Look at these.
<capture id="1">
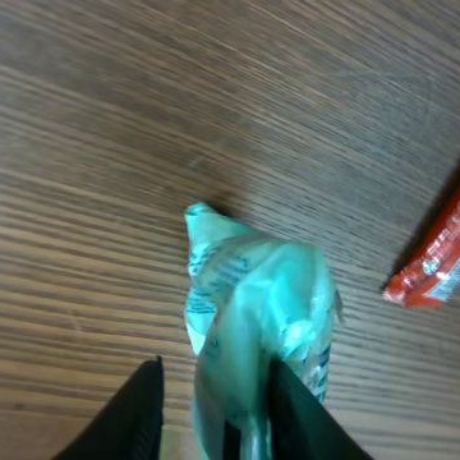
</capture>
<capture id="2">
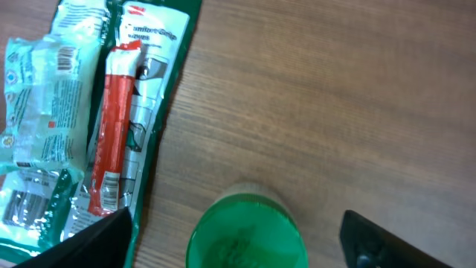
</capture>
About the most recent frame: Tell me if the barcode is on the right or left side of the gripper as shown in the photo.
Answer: Left.
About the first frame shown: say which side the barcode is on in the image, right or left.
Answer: Right.
